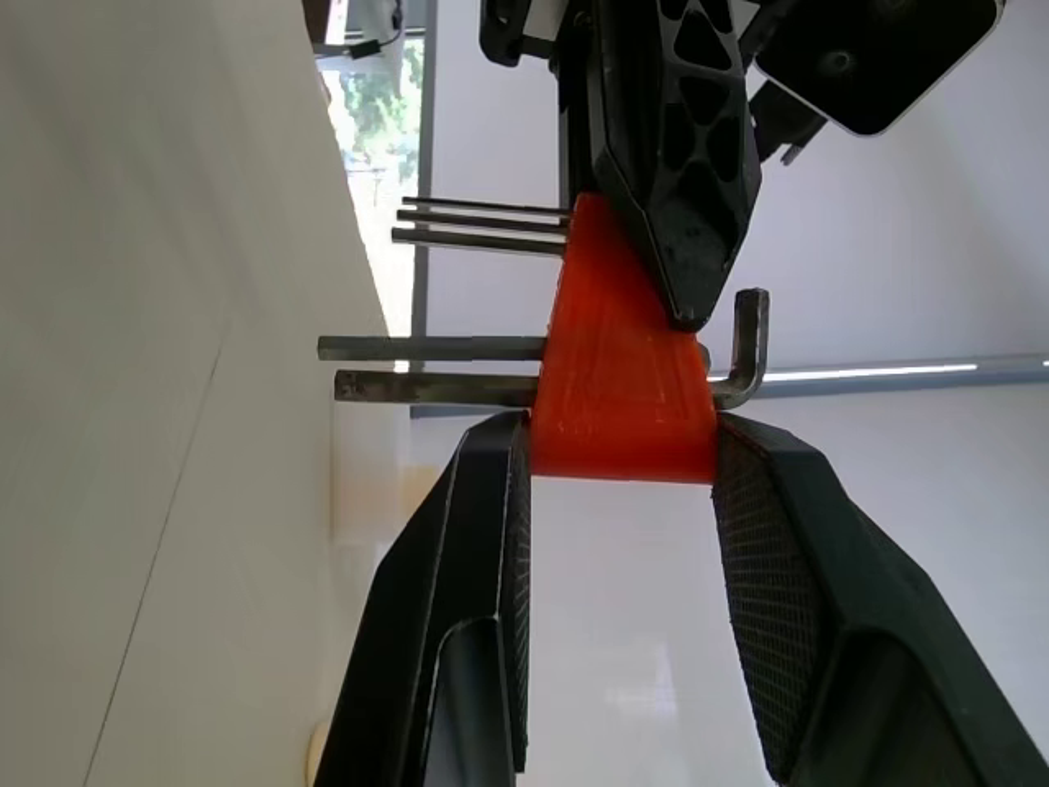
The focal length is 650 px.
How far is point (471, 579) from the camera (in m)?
0.06
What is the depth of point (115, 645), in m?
0.23
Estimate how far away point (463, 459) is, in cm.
8.0
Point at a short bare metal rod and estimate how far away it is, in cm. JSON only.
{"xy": [333, 348], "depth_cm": 11.1}
